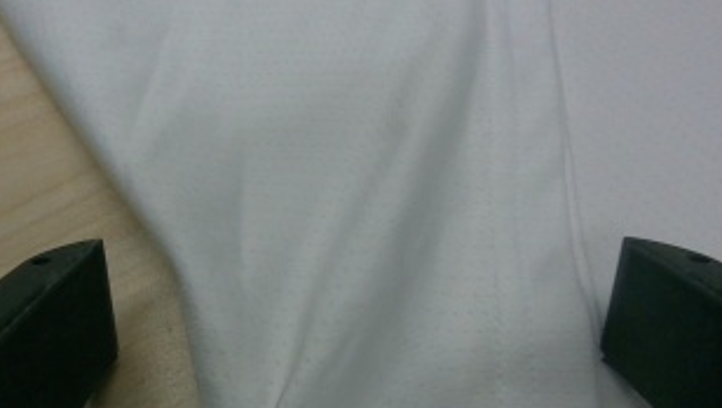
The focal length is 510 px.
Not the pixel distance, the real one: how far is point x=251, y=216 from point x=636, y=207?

8.8 cm

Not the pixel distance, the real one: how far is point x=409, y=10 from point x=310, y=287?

8.5 cm

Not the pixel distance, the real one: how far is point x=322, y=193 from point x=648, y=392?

7.1 cm

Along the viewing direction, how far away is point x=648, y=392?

8.2 cm

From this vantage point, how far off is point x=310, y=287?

10.5 cm

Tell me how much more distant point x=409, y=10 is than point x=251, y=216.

3.4 cm

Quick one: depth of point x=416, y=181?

11.9 cm

